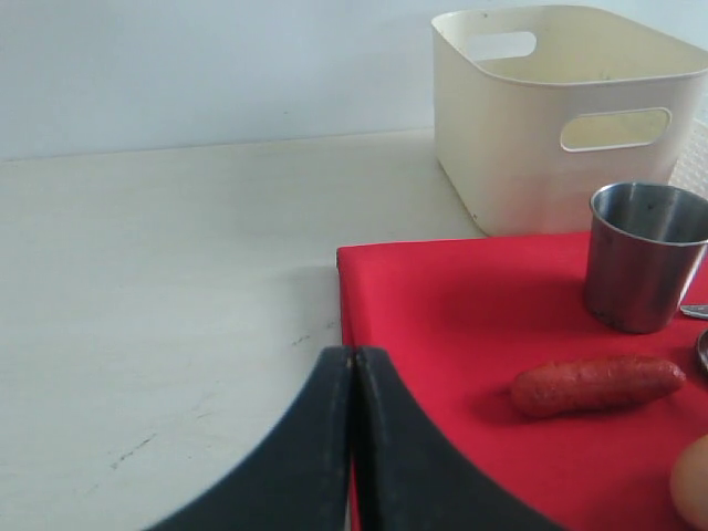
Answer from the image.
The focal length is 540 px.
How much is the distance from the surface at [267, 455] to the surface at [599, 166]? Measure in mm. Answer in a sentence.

Between the surface at [267, 455] and the surface at [599, 166], the distance is 439mm.

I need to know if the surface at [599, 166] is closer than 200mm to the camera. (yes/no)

no

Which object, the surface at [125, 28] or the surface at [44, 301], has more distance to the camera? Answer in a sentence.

From the camera's viewpoint, the farther of the surface at [125, 28] and the surface at [44, 301] is the surface at [125, 28].

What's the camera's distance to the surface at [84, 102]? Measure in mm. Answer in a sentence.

From the viewpoint of this photo, the surface at [84, 102] is 632mm away.

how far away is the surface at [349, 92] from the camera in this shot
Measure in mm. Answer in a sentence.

The depth of the surface at [349, 92] is 674mm.

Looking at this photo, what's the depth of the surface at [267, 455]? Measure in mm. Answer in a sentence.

The range from the camera to the surface at [267, 455] is 75mm.

